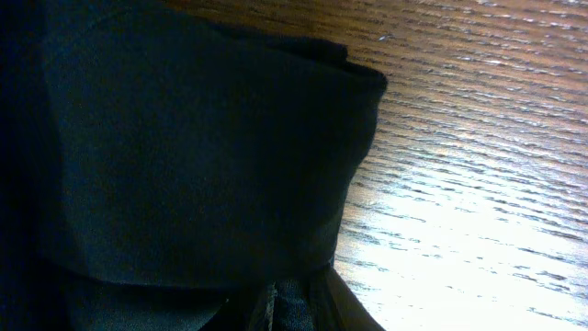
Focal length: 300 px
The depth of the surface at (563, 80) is 68 mm.
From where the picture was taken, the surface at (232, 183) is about 83 mm away.
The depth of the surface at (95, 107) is 80 mm.
